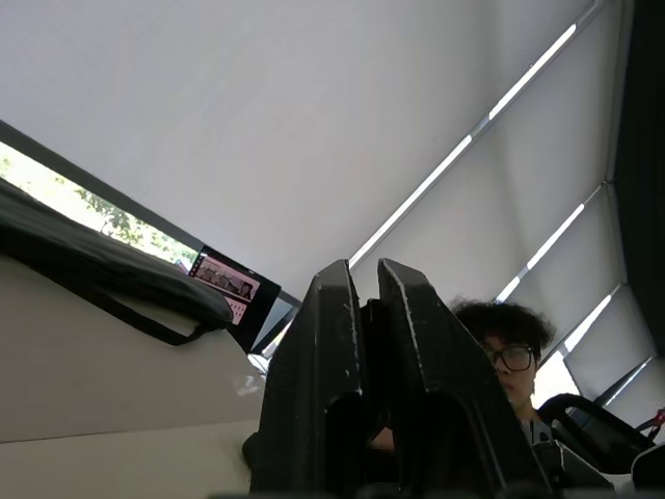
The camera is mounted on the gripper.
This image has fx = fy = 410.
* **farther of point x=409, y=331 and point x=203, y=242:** Point x=203, y=242.
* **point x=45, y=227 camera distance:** 0.44 m.
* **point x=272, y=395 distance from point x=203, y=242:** 1.04 m.
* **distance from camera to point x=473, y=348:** 0.07 m.
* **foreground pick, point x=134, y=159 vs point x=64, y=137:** Point x=64, y=137.
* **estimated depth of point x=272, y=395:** 0.06 m.
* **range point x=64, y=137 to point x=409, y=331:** 0.81 m.
